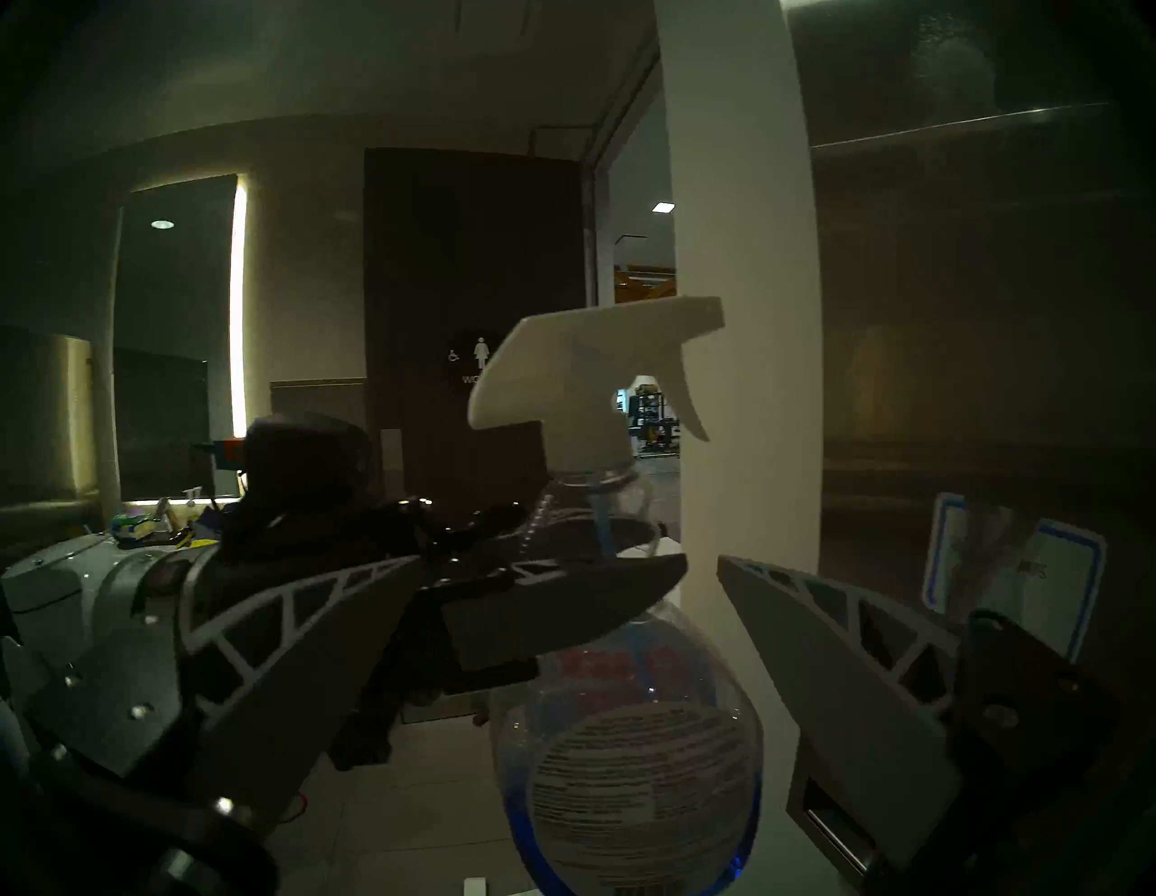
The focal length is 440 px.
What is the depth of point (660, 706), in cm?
15.1
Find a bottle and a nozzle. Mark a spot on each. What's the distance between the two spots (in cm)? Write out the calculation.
Bottle: pixel (639, 750), depth ≈ 14.9 cm
Nozzle: pixel (594, 362), depth ≈ 15.3 cm
Offset in the image plane ≈ 14.1 cm
Depth offset = 15.3 - 14.9 = 0.4 cm
Total distance = sqrt(offset in the image plane^2 + depth offset^2) = sqrt(14.1^2 + 0.4^2) = 14.1 cm
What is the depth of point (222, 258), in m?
1.712
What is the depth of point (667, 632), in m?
0.167
